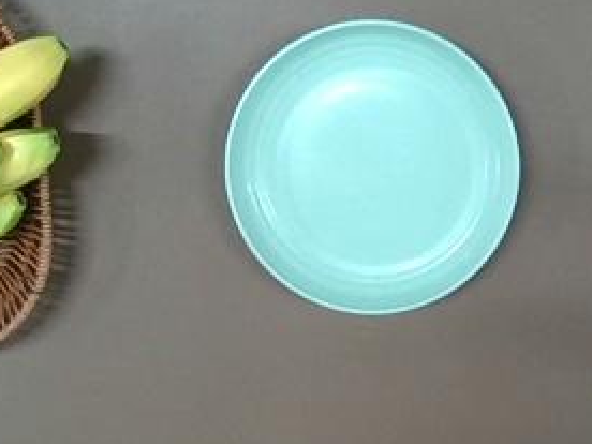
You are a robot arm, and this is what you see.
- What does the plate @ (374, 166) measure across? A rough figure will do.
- approx. 8 inches
